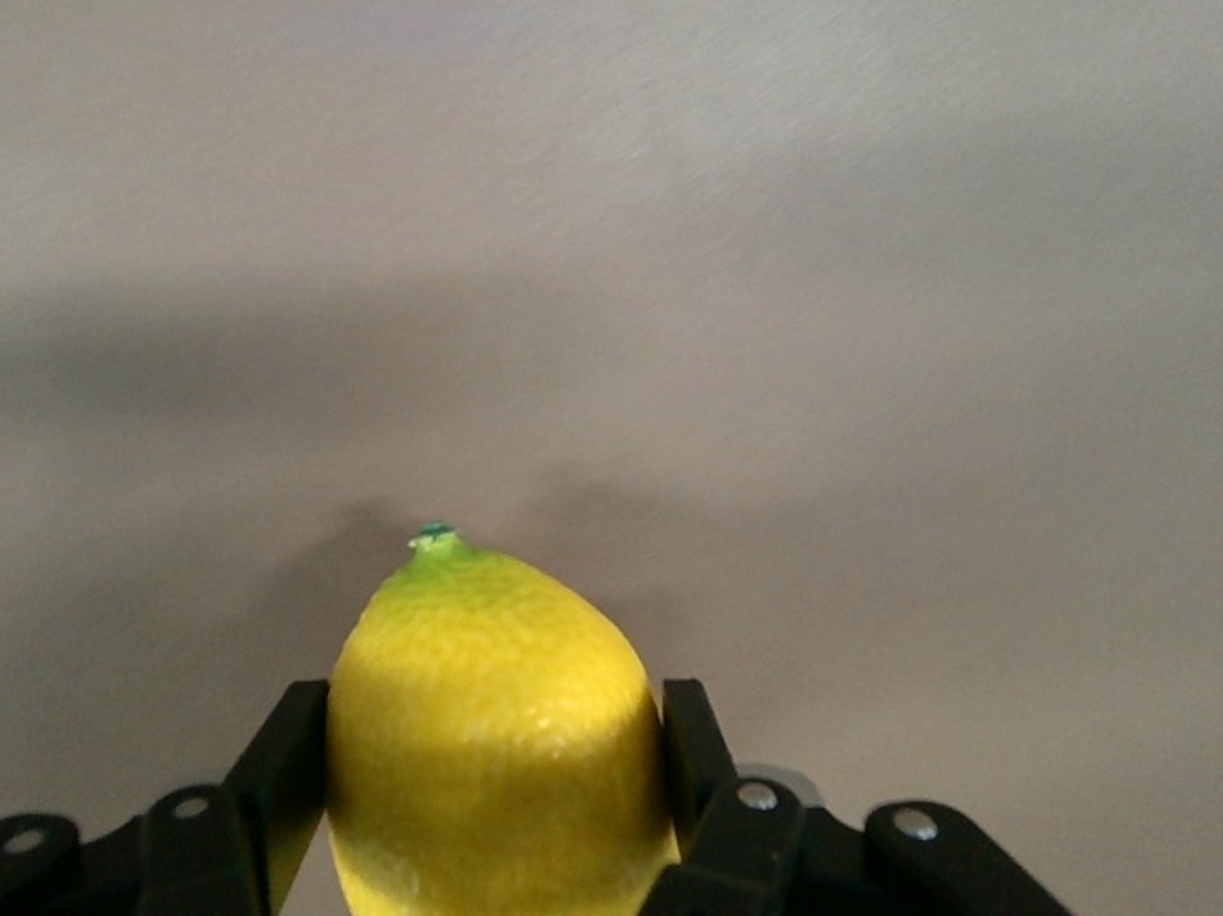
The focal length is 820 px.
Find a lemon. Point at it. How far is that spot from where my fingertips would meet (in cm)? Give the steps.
Where the fingertips would meet: at (497, 709), depth ~ 16.4 cm
Lemon: at (491, 737), depth ~ 12.8 cm
Forward = object depth - fingertip depth = 12.8 - 16.4 = -3.6 cm
Right of the fingertips ~ 0.2 cm
Down from the fingertips ~ -0.9 cm
Total distance = sqrt(forward**2 + right**2 + down**2) = sqrt((-3.6)**2 + 0.2**2 + (-0.9)**2) = 3.7 cm
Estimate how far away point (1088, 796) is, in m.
0.237
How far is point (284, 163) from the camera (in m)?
0.175
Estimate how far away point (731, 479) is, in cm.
20.3
